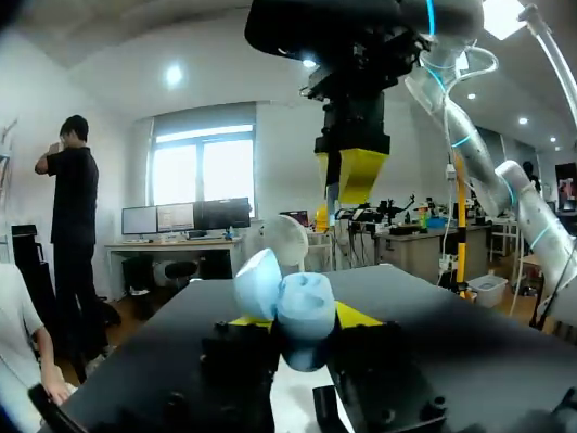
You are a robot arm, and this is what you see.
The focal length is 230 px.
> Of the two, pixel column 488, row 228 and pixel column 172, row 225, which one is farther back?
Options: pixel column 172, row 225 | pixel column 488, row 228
pixel column 172, row 225
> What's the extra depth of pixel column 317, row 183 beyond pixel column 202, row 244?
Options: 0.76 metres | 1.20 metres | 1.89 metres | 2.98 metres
0.76 metres
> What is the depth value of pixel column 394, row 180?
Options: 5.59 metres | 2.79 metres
2.79 metres
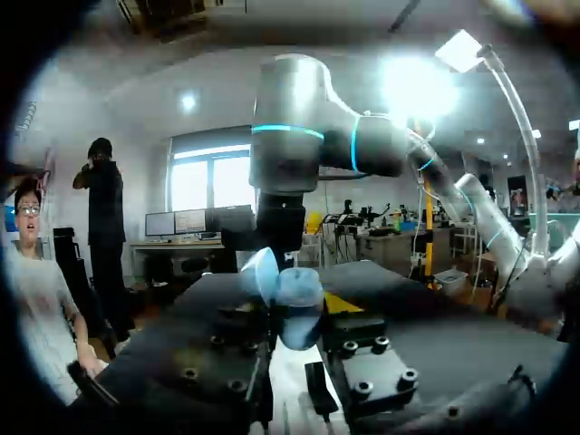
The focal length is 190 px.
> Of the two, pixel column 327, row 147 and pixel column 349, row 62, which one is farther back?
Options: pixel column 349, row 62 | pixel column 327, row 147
pixel column 349, row 62
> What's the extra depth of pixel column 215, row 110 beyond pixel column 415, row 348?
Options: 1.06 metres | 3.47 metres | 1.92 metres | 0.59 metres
1.92 metres
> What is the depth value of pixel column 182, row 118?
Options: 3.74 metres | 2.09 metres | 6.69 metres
2.09 metres
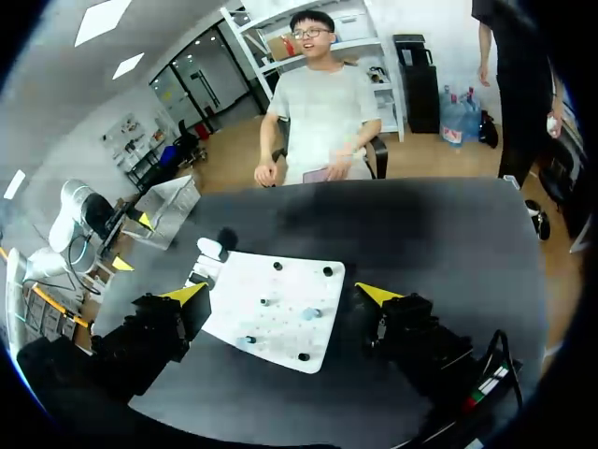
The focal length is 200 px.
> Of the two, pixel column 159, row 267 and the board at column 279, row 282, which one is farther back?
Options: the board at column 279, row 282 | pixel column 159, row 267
pixel column 159, row 267
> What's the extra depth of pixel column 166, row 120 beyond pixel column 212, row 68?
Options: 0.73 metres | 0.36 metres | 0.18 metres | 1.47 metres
0.73 metres
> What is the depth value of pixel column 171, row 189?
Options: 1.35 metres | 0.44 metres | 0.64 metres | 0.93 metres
0.64 metres
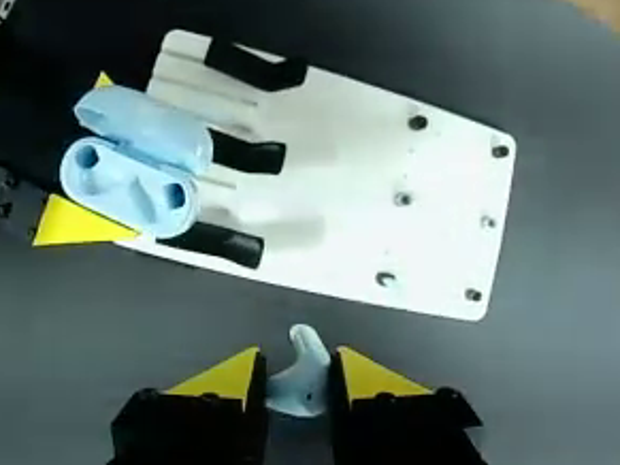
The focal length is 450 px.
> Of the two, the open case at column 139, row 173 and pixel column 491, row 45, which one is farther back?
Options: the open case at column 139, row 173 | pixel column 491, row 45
pixel column 491, row 45
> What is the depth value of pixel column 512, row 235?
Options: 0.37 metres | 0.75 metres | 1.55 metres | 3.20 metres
0.37 metres
